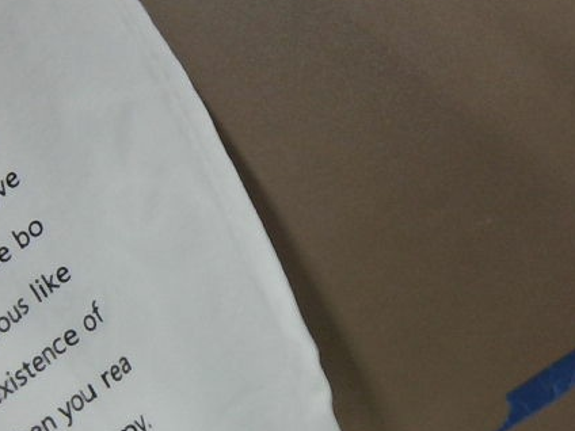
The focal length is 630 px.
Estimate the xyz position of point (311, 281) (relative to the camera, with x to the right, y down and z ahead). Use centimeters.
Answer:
(0.9, 2.4, 23.0)

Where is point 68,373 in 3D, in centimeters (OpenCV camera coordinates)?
(-8.2, 5.9, 23.4)

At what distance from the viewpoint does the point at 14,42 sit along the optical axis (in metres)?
0.251

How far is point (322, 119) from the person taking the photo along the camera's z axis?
23.1 cm

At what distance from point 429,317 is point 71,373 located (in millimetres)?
134

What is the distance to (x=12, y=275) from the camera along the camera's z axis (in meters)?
0.243

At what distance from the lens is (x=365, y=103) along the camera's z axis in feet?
0.744

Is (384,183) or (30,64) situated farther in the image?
(30,64)

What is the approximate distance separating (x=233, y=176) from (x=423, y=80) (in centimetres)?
7.5

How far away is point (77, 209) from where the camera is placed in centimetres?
23.9

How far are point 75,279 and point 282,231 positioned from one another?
0.081m

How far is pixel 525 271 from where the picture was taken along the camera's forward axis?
0.693 ft

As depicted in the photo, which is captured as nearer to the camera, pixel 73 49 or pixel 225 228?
pixel 225 228

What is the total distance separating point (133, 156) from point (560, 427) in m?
0.179

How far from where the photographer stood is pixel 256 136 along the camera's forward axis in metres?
0.236

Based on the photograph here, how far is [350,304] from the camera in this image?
8.89 inches

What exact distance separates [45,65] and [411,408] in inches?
7.48

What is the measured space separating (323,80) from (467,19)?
0.176 ft

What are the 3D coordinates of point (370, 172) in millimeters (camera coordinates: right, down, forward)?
(30, -15, 225)

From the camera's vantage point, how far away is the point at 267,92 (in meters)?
0.236

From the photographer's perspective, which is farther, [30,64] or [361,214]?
[30,64]
